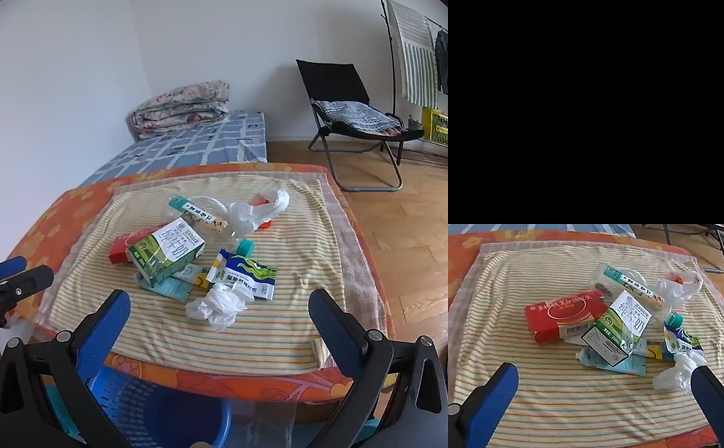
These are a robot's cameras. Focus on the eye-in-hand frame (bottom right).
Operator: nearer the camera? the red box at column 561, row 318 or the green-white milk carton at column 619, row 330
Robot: green-white milk carton
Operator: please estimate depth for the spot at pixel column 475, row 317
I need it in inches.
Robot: 13.3
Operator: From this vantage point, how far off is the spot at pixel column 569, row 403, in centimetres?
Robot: 27.5
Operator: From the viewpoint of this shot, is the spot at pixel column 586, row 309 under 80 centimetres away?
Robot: yes
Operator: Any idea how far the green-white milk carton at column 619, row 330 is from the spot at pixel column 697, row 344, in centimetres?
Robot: 18.1
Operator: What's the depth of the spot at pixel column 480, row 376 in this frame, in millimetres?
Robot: 275
